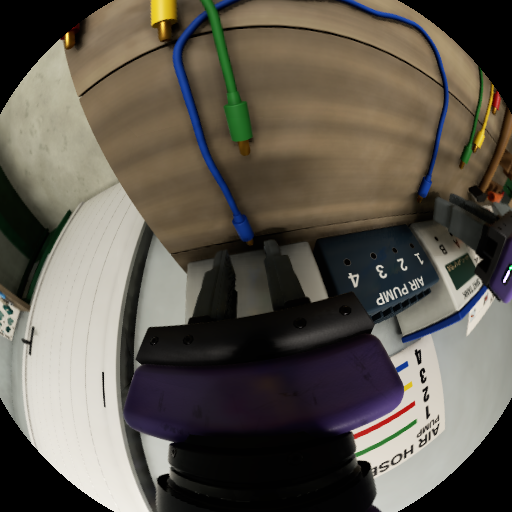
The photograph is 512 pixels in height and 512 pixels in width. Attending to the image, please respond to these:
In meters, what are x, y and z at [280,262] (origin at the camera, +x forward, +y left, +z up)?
(0.111, -0.016, -0.004)

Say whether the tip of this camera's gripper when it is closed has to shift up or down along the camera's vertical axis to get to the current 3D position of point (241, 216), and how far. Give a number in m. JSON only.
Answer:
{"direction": "up", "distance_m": 0.039}

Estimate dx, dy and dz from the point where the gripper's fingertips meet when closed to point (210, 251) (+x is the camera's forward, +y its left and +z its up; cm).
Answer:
(5.7, 4.9, 0.8)

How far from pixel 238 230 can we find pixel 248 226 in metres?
0.010

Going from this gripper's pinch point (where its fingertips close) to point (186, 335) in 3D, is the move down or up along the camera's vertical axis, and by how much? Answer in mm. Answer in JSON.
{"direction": "down", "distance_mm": 29}

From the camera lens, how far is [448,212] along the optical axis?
0.334 feet

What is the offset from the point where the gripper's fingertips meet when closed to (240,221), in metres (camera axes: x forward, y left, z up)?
(0.010, 0.008, 0.035)

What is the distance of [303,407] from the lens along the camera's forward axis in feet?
0.106

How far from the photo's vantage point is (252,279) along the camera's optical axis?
0.195 m

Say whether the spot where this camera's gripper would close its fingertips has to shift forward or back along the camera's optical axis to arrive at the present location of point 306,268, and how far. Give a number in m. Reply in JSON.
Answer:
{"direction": "forward", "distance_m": 0.041}

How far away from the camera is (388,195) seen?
16.8 cm

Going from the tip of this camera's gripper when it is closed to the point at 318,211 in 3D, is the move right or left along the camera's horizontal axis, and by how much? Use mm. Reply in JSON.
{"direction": "right", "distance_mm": 75}

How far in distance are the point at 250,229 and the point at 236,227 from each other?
0.051 feet

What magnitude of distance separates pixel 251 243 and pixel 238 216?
4.2 cm

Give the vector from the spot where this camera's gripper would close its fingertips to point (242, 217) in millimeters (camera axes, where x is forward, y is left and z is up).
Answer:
(9, 6, 39)

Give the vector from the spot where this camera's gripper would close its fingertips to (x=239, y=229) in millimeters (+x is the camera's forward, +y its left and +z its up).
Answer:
(14, 10, 28)

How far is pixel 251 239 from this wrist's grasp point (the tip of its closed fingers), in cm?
4.1

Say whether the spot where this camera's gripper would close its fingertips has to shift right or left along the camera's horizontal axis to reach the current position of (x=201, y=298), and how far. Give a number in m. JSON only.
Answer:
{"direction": "left", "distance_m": 0.025}

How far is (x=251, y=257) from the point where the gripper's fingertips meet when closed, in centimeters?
5.8

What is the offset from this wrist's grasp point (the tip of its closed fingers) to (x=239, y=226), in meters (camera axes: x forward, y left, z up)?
(0.010, 0.009, 0.030)
